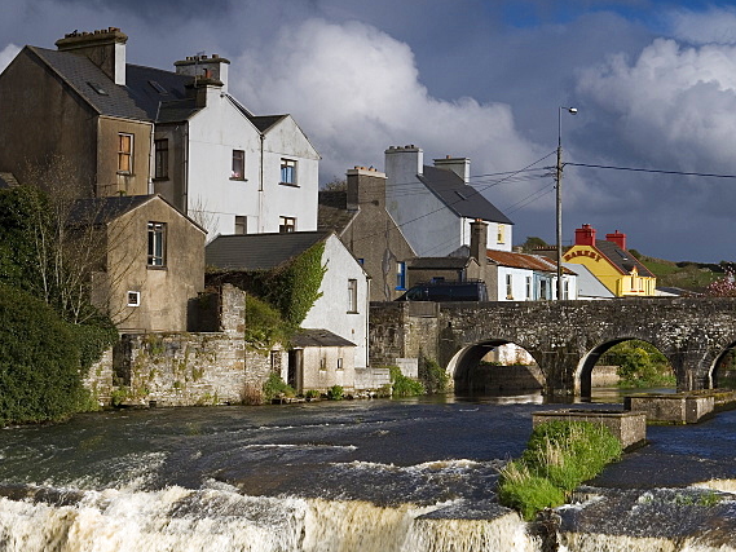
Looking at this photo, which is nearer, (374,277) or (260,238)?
(260,238)

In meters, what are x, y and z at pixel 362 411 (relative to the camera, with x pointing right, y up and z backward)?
(-0.16, -4.06, -38.51)

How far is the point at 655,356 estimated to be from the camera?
2526 inches

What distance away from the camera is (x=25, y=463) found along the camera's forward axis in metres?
25.3

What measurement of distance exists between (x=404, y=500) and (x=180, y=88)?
3842cm

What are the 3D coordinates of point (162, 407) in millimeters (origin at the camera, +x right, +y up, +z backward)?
(-6091, -3907, -38117)

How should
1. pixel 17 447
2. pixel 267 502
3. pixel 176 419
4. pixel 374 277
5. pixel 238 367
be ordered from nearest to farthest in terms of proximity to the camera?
1. pixel 267 502
2. pixel 17 447
3. pixel 176 419
4. pixel 238 367
5. pixel 374 277

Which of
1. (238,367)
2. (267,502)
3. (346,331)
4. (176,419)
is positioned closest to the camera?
(267,502)

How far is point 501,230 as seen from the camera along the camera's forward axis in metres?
77.9

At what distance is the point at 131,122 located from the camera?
5014cm

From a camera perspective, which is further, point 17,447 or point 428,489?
point 17,447

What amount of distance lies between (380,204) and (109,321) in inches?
954

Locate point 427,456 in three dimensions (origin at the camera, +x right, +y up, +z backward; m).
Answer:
(1.15, -3.50, -24.87)

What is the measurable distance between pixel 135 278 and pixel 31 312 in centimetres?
892

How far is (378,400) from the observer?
45.2 m

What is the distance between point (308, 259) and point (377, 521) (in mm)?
28102

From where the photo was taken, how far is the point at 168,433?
30303 mm

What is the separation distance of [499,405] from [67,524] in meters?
23.6

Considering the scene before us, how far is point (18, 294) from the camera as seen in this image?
33.7 m

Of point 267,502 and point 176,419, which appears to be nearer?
point 267,502

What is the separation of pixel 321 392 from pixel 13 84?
18.0 meters

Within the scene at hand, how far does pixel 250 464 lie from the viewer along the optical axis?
24.1m

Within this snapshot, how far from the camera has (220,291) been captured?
135 ft
